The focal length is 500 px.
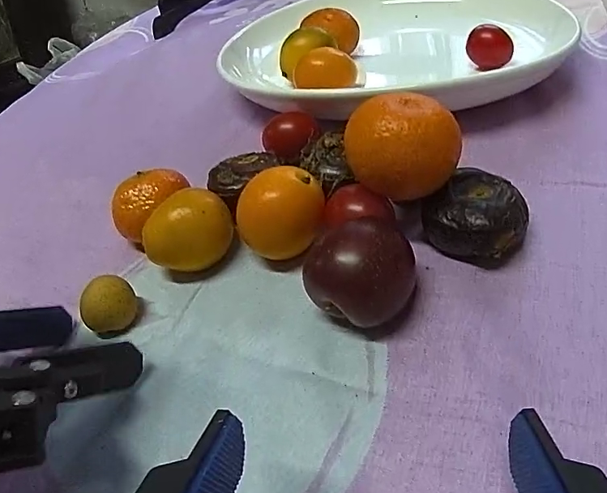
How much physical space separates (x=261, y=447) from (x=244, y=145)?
0.632 ft

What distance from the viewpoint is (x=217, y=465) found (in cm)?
9.8

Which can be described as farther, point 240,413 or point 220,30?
point 220,30

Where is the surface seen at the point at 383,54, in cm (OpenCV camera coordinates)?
(5.6, -14.4, 35.2)

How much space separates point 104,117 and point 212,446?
379 millimetres

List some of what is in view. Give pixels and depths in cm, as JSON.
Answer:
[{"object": "small yellow-brown fruit", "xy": [109, 304], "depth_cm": 20.3}, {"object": "purple plum", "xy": [360, 272], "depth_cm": 16.3}, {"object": "white oval dish", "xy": [538, 63], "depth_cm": 23.2}]

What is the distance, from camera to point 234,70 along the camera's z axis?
0.331 metres

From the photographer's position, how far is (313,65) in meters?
0.283

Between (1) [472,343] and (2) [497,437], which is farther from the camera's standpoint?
(1) [472,343]

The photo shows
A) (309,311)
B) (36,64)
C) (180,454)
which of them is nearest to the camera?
(180,454)

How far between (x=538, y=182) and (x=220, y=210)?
0.147 m

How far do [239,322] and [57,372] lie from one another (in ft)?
0.254

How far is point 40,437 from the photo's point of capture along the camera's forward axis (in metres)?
0.116

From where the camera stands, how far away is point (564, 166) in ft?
0.721

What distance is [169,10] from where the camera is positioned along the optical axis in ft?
1.950

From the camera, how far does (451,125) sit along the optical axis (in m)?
0.178

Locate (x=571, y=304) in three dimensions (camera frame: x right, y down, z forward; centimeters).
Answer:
(9.7, 2.0, 16.3)

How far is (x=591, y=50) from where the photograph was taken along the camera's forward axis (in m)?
0.297
